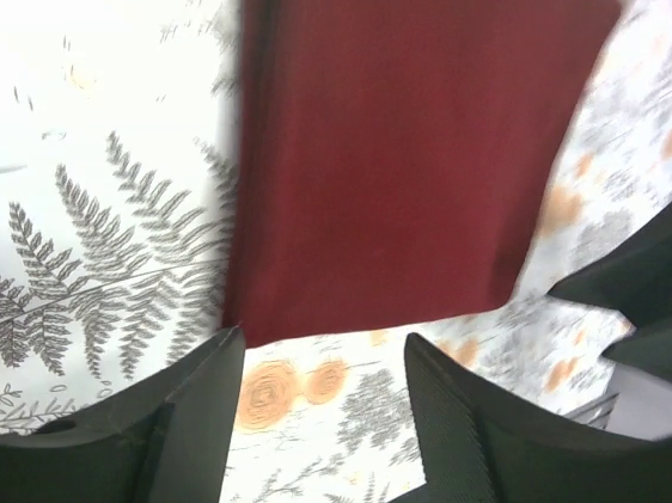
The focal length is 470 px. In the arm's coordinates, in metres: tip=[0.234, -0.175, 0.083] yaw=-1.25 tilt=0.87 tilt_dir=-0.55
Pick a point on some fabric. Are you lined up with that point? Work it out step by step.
Fabric: pixel (324, 451)
Spot straight below the gripper: (228, 294)
Offset right in the image ~ 0.066 m
Offset up in the image ~ -0.123 m
Image right, in the arm's axes = (cos(yaw), sin(yaw)) = (cos(-1.25), sin(-1.25)) = (0.315, -0.949)
Image up, in the arm's axes = (-sin(yaw), cos(yaw)) = (0.949, 0.315)
Move = offset right * image right + offset up * image up = 0.066 * (0.315, -0.949) + (-0.123) * (0.949, 0.315) = (-0.096, -0.101) m
Target = tip + move = (0.234, -0.175) + (-0.096, -0.101) = (0.138, -0.276) m
Length of the move = sqrt((-0.096)**2 + (-0.101)**2) = 0.139 m
Lined up (within 0.02 m)? 0.139 >= 0.02, so no
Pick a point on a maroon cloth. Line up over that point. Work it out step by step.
Maroon cloth: pixel (407, 116)
Spot straight below the gripper: (228, 294)
Offset right in the image ~ 0.082 m
Offset up in the image ~ 0.066 m
Image right, in the arm's axes = (cos(yaw), sin(yaw)) = (cos(-1.25), sin(-1.25)) = (0.315, -0.949)
Image up, in the arm's axes = (-sin(yaw), cos(yaw)) = (0.949, 0.315)
Move = offset right * image right + offset up * image up = 0.082 * (0.315, -0.949) + 0.066 * (0.949, 0.315) = (0.088, -0.057) m
Target = tip + move = (0.234, -0.175) + (0.088, -0.057) = (0.322, -0.232) m
Length of the move = sqrt(0.088**2 + (-0.057)**2) = 0.105 m
Lined up before the move (within 0.02 m)? 0.105 >= 0.02, so no
